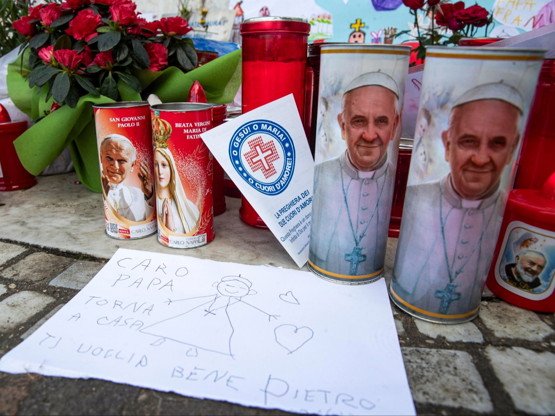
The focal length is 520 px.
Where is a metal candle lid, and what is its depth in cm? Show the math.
Pixel: (275, 25)
Endpoints: (241, 25), (310, 25)
Apparent span = 310 - 241 = 69 px
True span ≈ 7.5 cm
Depth = focal length × true span / apparent span = 520 × 7.5 / 69 = 56.5 cm
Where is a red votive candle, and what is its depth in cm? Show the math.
Pixel: (272, 71)
Endpoints: (249, 224), (279, 16)
Apparent span = √((279 - 249)² + (224 - 16)²) = 210 px
True span ≈ 23.9 cm
Depth = focal length × true span / apparent span = 520 × 23.9 / 210 = 59.2 cm
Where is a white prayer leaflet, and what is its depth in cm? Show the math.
Pixel: (270, 169)
Endpoints: (248, 112), (305, 262)
Apparent span = √((305 - 248)² + (262 - 112)²) = 160 px
True span ≈ 17.4 cm
Depth = focal length × true span / apparent span = 520 × 17.4 / 160 = 56.5 cm
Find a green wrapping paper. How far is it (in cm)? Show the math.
Pixel: (83, 118)
Endpoints: (15, 141), (240, 69)
Apparent span = √((240 - 15)² + (141 - 69)²) = 236 px
True span ≈ 31.3 cm
Depth = focal length × true span / apparent span = 520 × 31.3 / 236 = 69.0 cm
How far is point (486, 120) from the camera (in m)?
0.423
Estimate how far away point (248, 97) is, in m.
0.619
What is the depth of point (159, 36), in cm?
72.0
